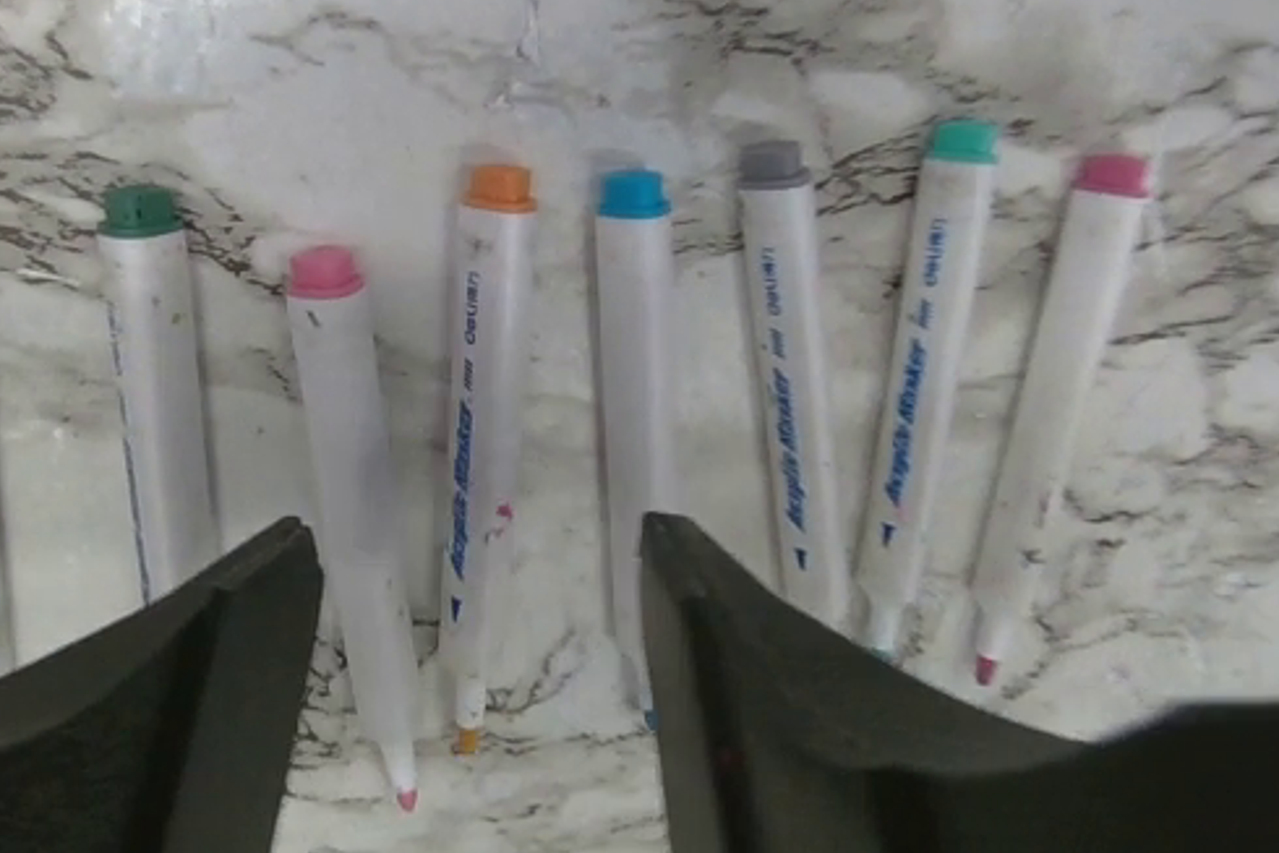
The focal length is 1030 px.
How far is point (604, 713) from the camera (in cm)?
21.2
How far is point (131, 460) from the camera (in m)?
0.168
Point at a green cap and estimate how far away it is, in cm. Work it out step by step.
Location: (142, 212)
Edge pixels: (105, 211), (176, 211)
Span in the image = 176 - 105 = 71 px
Real span ≈ 1.0 cm
Distance from the camera = focal length * real span / span in the image = 1030 * 1.0 / 71 = 14.5 cm
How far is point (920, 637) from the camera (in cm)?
22.2
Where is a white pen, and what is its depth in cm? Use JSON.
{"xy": [1110, 189], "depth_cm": 18.8}
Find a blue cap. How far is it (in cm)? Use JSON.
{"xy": [635, 194], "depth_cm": 17.0}
